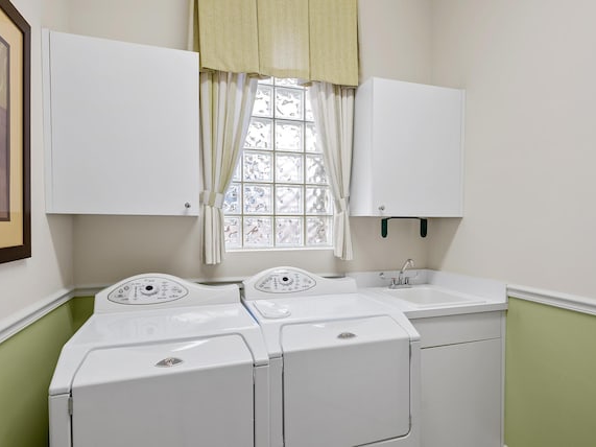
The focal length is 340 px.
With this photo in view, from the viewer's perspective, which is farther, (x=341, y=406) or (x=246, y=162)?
(x=246, y=162)

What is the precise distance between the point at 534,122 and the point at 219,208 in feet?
5.77

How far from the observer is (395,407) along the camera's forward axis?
1468 millimetres

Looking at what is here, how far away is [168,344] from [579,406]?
1.86 metres

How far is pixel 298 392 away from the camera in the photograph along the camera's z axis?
1329 mm

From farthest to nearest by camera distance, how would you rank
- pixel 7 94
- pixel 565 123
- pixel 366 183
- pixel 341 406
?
pixel 366 183 > pixel 565 123 > pixel 341 406 > pixel 7 94

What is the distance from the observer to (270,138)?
7.49 feet

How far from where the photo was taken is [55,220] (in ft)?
5.27

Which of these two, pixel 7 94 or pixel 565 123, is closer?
pixel 7 94

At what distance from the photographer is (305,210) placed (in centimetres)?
237

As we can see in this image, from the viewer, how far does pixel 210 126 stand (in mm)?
1998

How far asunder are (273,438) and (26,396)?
942 mm

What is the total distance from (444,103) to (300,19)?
3.46 ft

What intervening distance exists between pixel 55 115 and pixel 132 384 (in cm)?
123

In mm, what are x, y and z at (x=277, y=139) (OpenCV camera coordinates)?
(-141, -561, 2296)

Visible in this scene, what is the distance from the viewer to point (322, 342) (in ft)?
4.59

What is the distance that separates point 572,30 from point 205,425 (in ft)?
7.61

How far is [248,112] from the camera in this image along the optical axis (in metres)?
2.09

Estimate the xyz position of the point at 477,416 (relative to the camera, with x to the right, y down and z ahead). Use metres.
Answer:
(1.00, 1.08, 1.95)

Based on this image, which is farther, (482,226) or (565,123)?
(482,226)

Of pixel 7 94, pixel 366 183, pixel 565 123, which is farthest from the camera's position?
pixel 366 183

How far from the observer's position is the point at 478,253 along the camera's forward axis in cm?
217

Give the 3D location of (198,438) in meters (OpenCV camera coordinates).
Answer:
(-0.34, 0.73, 1.16)
